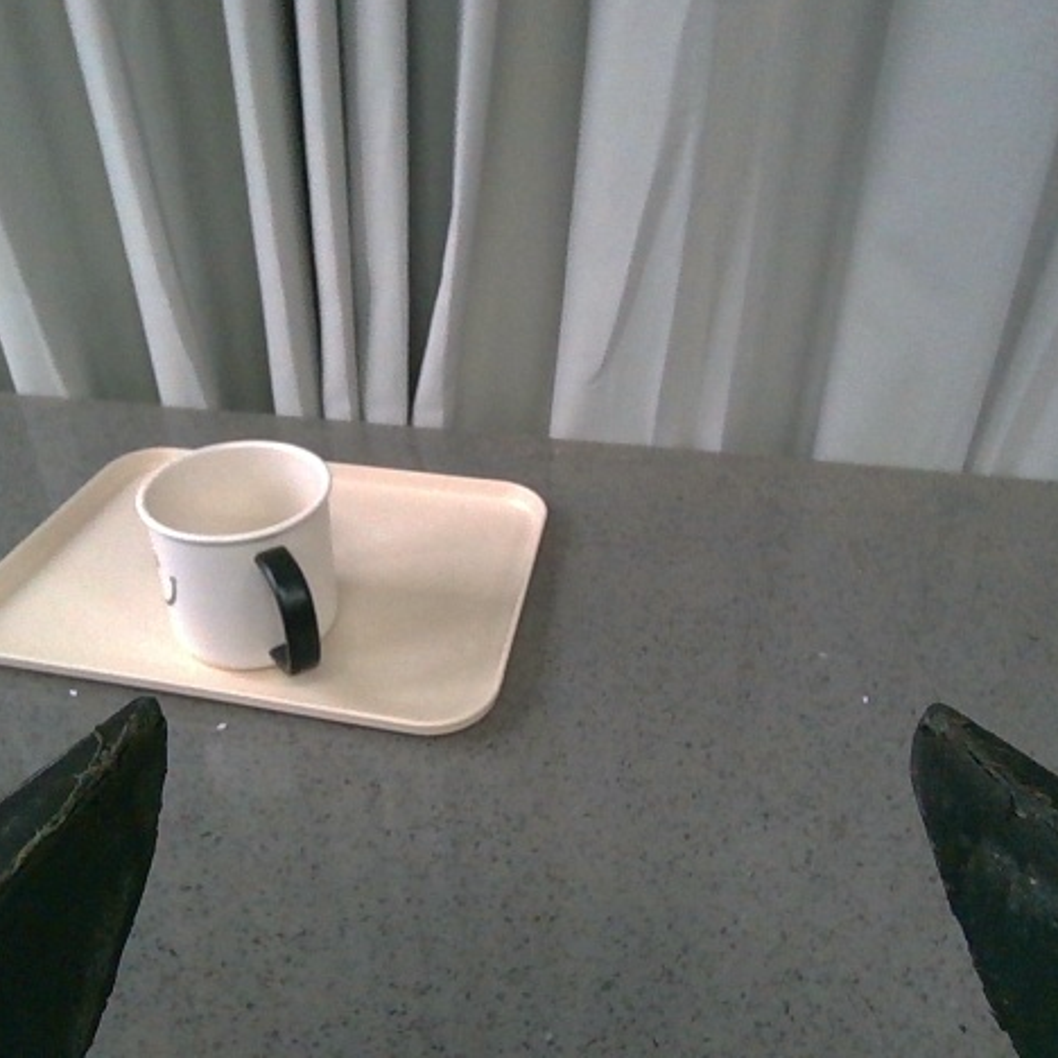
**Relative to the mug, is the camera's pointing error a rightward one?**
yes

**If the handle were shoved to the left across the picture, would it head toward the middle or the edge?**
the edge

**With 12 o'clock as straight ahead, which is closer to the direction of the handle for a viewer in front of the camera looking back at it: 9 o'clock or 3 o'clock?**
3 o'clock

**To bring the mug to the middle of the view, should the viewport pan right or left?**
left

